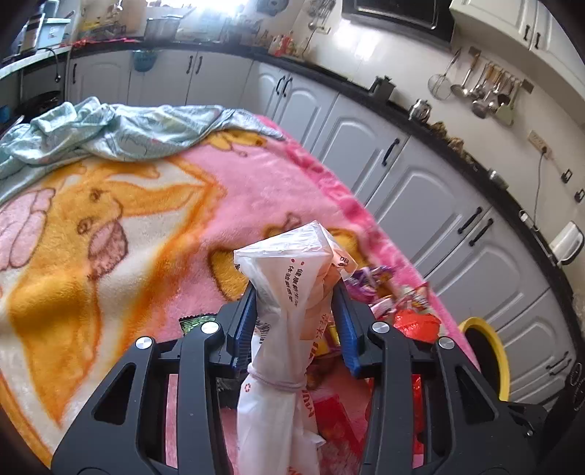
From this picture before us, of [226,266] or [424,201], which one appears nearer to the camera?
[226,266]

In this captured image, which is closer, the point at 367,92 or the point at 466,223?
the point at 466,223

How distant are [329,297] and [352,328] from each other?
27 millimetres

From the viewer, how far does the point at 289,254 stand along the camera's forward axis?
0.327 feet

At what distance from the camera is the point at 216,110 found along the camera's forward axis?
451 mm

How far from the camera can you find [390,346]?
2.51 inches

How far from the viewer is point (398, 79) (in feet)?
3.519

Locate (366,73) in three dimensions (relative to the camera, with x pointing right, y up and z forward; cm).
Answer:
(51.6, 110.1, 121.8)

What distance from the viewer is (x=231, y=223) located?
0.250 metres

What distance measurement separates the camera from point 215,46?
1005 mm

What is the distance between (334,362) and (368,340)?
0.431 feet

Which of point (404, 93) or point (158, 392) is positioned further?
point (404, 93)

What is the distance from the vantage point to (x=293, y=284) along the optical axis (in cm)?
9.5

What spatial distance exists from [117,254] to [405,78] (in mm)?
1578

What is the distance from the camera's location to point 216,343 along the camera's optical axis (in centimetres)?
6.8

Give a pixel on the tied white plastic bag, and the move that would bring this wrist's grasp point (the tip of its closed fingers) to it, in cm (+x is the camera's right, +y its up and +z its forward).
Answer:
(289, 292), offset (-0.1, 0.9, -3.6)

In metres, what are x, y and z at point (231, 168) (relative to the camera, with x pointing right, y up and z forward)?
(-0.095, 0.098, 0.331)

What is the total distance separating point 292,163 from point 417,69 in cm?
127.6
